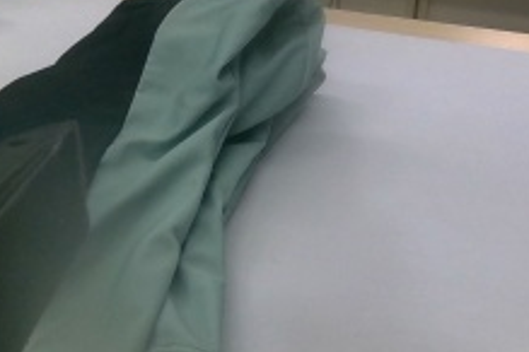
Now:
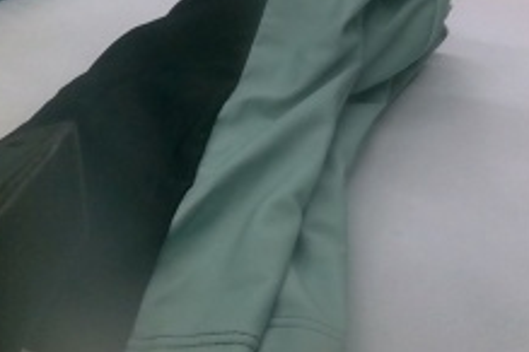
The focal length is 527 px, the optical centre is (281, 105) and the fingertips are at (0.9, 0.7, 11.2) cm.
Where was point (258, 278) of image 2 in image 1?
[136, 311]
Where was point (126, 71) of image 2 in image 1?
[9, 119]
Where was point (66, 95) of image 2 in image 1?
out of view
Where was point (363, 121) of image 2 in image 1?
[243, 160]
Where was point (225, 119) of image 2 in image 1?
[108, 162]
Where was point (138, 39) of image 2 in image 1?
[23, 89]
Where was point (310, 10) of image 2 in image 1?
[190, 58]
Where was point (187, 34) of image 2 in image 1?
[72, 83]
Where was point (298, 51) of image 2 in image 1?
[178, 96]
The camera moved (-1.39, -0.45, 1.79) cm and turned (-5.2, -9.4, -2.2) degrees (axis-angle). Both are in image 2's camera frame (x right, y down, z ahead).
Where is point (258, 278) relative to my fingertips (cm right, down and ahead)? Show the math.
Match in image 1: (136, 311)
Lens distortion: small
Corrected for the turn = (136, 311) rotated by (5.2, 9.4, 2.2) degrees = (222, 248)
Parallax in x = 222 - 258 = -36 px
Pixels from centre = 222 - 281 = -59 px
Depth = (focal length · move right - pixels from centre · move ahead) / parallax = (527 · (-1.39) - (-59) · 1.79) / (-36) = (-732.53 - (-105.61)) / (-36) = -626.92 / (-36) = 17.4 cm
Right of the camera = (x - centre x) · depth / focal length = (258 - 281) · 17.4 / 527 = -0.8 cm
Down from the camera = (y - centre y) · depth / focal length = (278 - 105) · 17.4 / 527 = 5.7 cm
Offset = (right, down, depth) - fingertips = (-0.8, 5.7, 17.4) - (0.9, 0.7, 11.2) = (-1.7, 5.0, 6.2) cm
Between the fingers? no
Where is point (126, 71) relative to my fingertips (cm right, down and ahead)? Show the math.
Match in image 1: (9, 119)
Lens distortion: small, but the shift is too small to rely on once the turn is undone
Estimated depth ≈ 25.8 cm
Right of the camera = (x - centre x) · depth / focal length = (126 - 281) · 25.8 / 527 = -7.6 cm
Down from the camera = (y - centre y) · depth / focal length = (71 - 105) · 25.8 / 527 = -1.7 cm
Offset = (right, down, depth) - fingertips = (-7.6, -1.7, 25.8) - (0.9, 0.7, 11.2) = (-8.5, -2.4, 14.6) cm
Between the fingers? no
